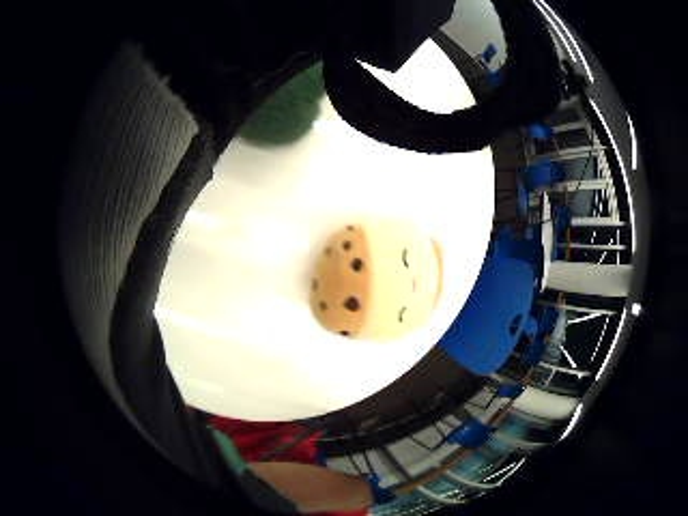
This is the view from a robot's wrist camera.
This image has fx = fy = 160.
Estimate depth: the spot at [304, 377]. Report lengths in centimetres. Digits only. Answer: 17.1
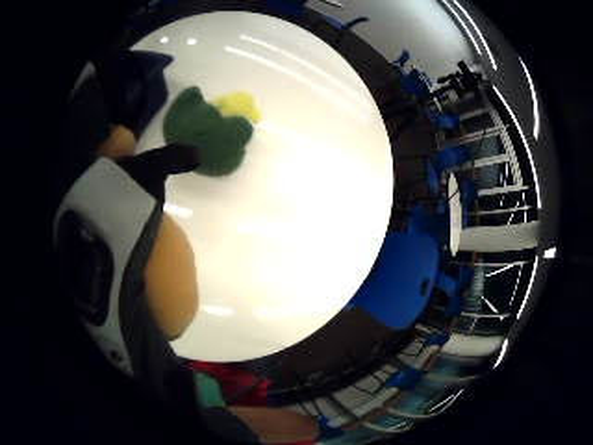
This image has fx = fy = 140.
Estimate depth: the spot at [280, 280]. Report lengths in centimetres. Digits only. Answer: 24.4
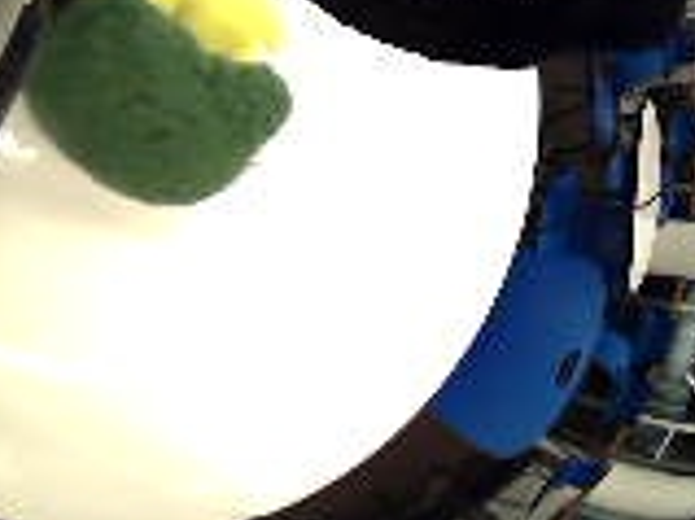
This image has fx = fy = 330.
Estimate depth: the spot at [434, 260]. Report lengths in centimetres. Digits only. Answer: 36.8
